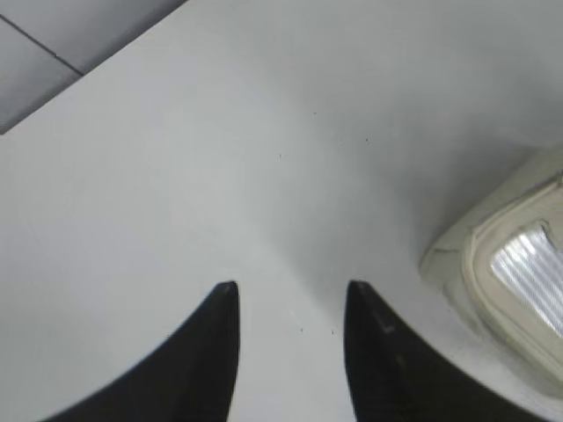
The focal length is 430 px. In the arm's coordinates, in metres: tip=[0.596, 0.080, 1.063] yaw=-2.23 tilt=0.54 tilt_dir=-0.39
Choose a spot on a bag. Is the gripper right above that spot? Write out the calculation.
Bag: at (511, 264)
Where the gripper would land: (333, 276)
Gap right in the picture ≈ 0.111 m
Gap up in the picture ≈ 0.013 m
Picture right, in the arm's axes = (cos(yaw), sin(yaw)) = (cos(-2.23), sin(-2.23)) = (-0.612, -0.790)
Picture up, in the arm's axes = (-sin(yaw), cos(yaw)) = (0.790, -0.612)
Move = gap right * picture right + gap up * picture up = 0.111 * (-0.612, -0.790) + 0.013 * (0.790, -0.612) = (-0.058, -0.096) m
New position = tip + move = (0.596, 0.080) + (-0.058, -0.096) = (0.538, -0.016) m
Length of the move = sqrt((-0.058)^2 + (-0.096)^2) = 0.112 m
Lined up (within 0.02 m)? 0.112 >= 0.02, so no
